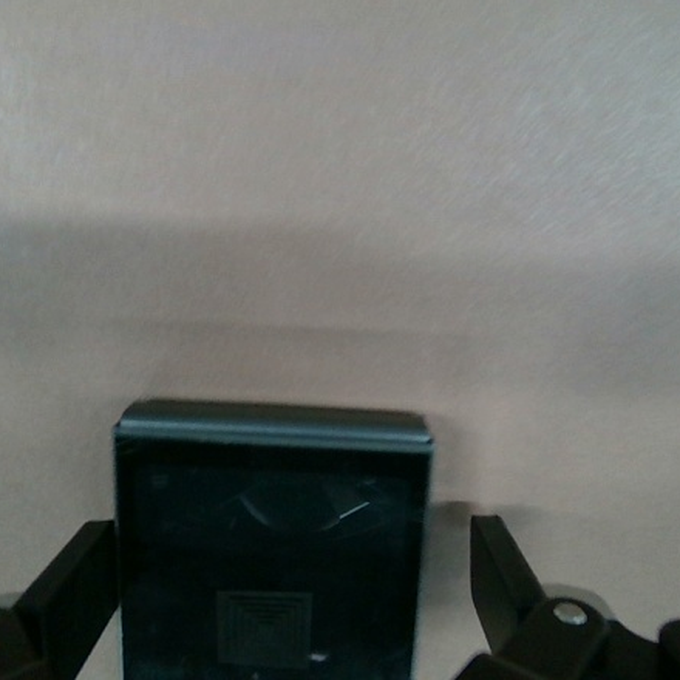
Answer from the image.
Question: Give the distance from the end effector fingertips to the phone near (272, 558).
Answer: That's about 2.8 cm.

